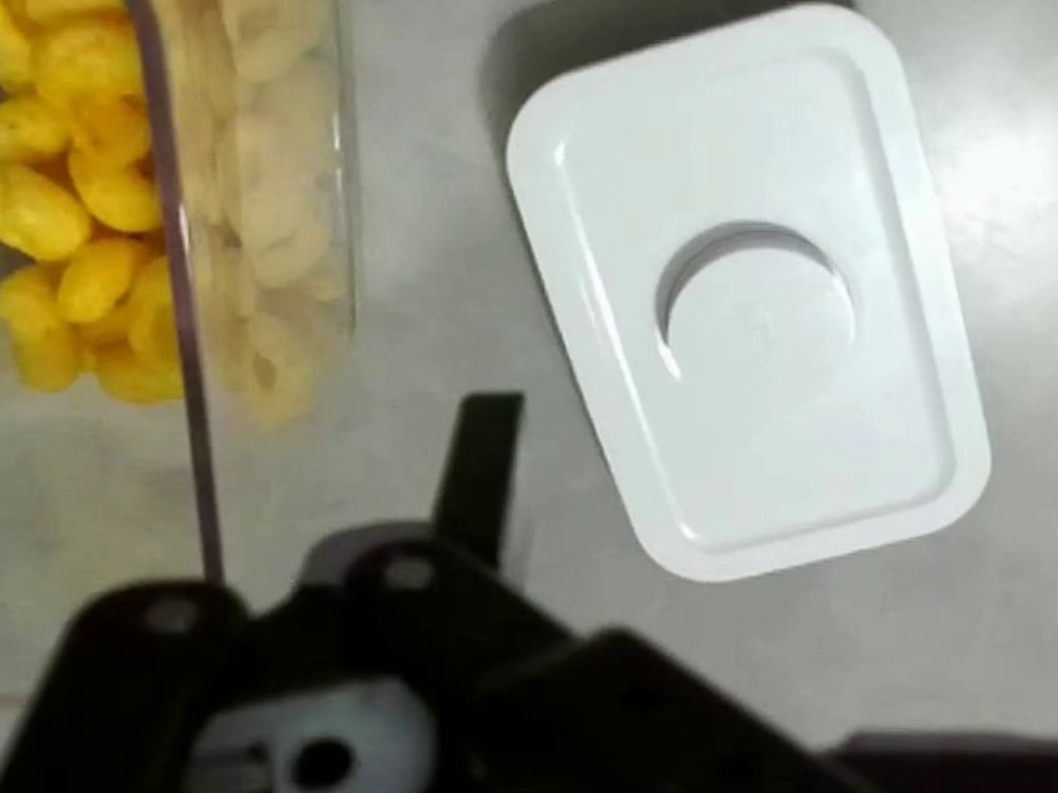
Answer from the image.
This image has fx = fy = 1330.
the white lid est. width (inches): 5
